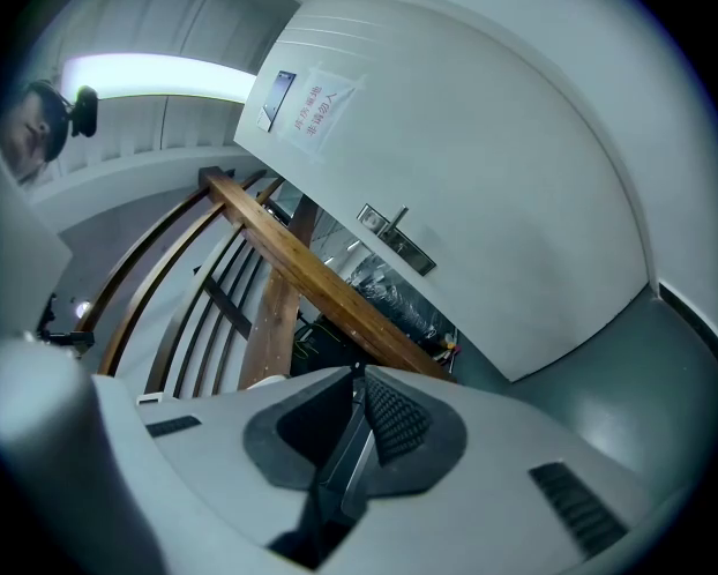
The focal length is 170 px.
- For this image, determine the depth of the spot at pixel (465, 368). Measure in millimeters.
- around 1097 millimeters
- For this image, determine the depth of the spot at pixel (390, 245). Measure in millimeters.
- around 638 millimeters
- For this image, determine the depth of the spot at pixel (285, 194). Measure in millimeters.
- around 3939 millimeters
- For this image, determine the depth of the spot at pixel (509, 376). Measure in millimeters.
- around 693 millimeters
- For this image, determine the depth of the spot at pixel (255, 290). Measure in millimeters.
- around 2160 millimeters
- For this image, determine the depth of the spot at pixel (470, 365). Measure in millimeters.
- around 1085 millimeters
